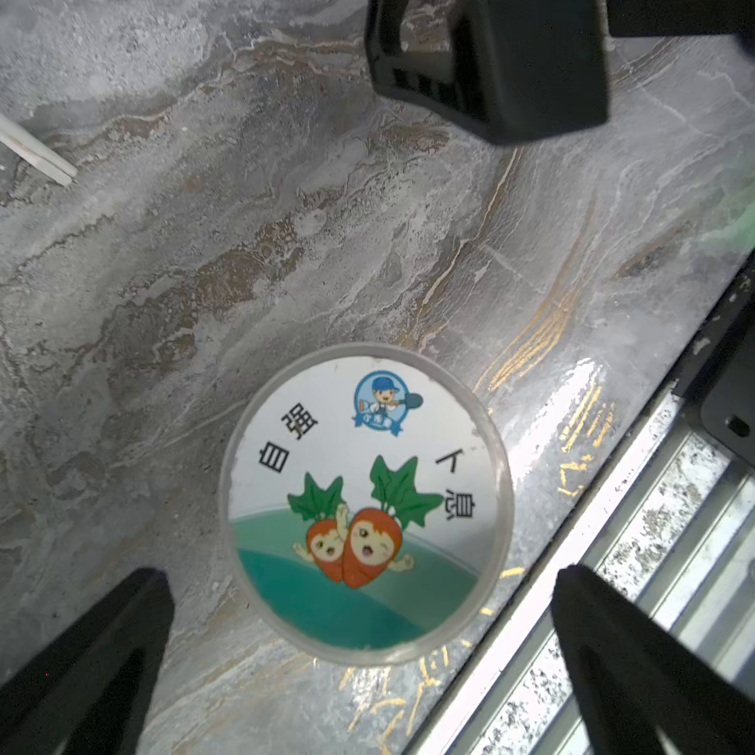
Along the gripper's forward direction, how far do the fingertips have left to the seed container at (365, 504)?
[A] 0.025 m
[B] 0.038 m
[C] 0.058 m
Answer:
[A] 0.025 m
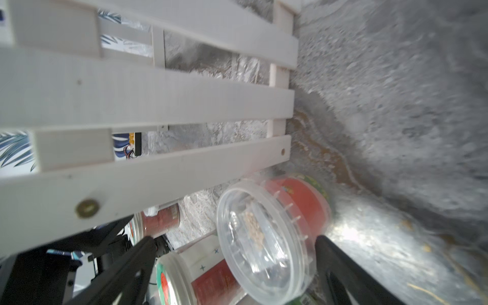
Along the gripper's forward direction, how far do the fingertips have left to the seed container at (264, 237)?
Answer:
0.007 m.
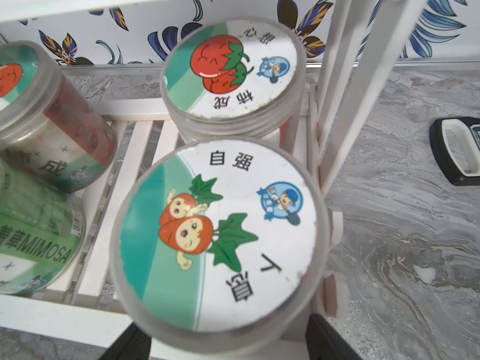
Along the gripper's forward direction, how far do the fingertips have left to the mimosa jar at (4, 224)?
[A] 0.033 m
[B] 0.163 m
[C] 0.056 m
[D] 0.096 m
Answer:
[C] 0.056 m
